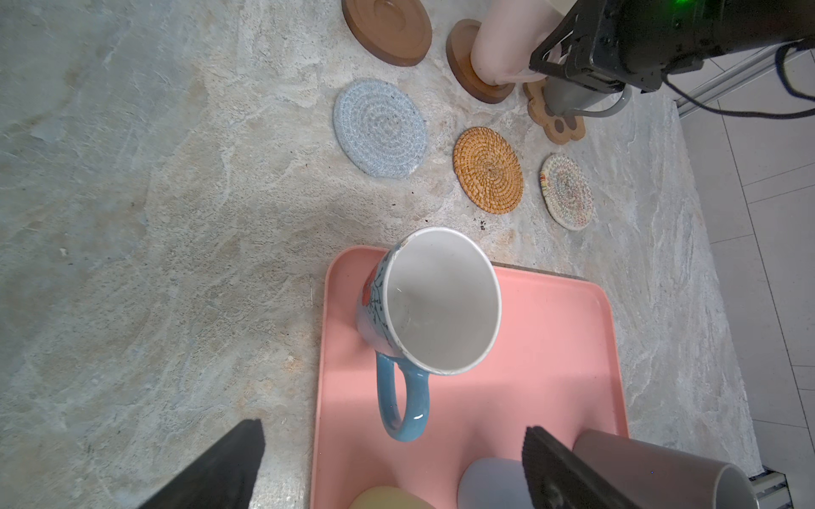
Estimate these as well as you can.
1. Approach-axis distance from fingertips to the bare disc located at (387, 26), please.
13.7 in.
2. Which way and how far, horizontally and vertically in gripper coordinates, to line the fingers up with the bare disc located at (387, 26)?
Left: 0.1 in / up: 6.9 in.
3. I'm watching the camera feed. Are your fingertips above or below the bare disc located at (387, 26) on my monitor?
Below.
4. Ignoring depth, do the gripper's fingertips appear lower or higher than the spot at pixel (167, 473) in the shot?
Higher.
